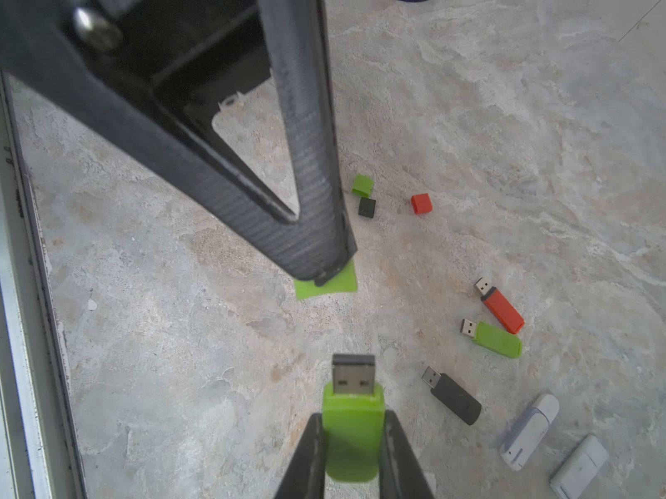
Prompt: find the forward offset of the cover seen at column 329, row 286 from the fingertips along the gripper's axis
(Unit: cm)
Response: 0.6 cm

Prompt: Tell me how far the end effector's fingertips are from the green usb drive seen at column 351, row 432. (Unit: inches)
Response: 0.6 in

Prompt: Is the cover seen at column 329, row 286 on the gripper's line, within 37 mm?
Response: no

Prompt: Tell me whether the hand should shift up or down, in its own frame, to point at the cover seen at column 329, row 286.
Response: up

